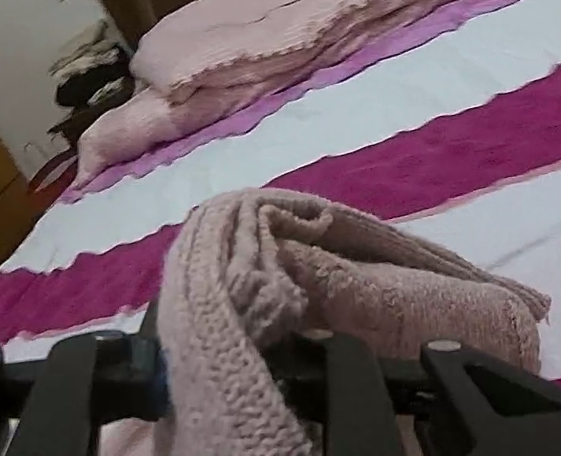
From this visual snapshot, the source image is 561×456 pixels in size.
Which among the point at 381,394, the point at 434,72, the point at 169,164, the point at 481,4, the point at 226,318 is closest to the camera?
the point at 381,394

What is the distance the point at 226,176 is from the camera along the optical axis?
79.8 cm

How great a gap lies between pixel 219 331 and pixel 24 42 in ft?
8.482

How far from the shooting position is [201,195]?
79.0cm

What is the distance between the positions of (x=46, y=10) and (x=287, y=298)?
97.52 inches

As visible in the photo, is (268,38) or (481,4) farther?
(268,38)

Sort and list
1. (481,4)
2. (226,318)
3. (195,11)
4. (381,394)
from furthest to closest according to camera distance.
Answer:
1. (195,11)
2. (481,4)
3. (226,318)
4. (381,394)

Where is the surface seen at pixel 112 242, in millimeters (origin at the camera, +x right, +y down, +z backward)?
(-239, 22, -815)

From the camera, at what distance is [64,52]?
84.68 inches

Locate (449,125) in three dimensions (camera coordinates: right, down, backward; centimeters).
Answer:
(17.9, -10.3, -58.9)

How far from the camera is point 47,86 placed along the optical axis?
2391 mm

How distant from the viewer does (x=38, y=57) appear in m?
2.326

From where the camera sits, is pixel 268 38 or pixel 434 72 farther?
pixel 268 38

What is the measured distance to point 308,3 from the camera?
1088mm

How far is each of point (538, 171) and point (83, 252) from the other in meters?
0.633

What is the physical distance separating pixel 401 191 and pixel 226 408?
44.7 cm

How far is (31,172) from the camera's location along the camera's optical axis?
2.633 m

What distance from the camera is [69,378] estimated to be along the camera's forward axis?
81 mm

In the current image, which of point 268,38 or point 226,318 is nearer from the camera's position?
point 226,318

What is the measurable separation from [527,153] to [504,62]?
22.9 centimetres

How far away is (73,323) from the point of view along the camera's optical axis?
24.91 inches

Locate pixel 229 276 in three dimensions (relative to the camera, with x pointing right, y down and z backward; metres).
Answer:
(-0.010, 0.010, -0.115)

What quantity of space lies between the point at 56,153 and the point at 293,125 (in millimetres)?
1903
